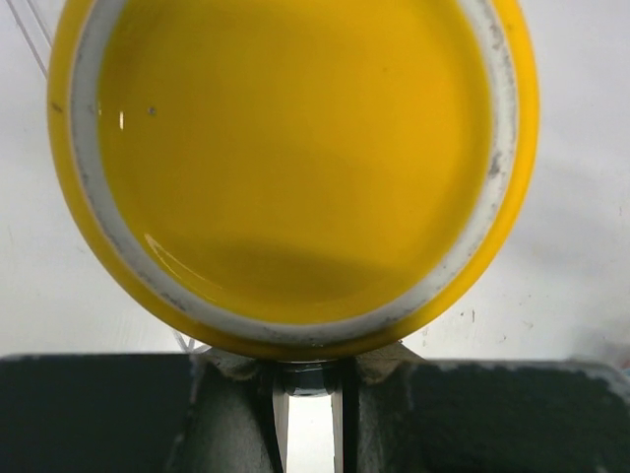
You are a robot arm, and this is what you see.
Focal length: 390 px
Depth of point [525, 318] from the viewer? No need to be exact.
roughly 49 centimetres
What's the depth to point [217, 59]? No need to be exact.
roughly 9 centimetres
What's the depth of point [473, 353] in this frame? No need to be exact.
roughly 9 centimetres
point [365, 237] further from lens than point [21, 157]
no
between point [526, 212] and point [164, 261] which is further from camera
point [526, 212]
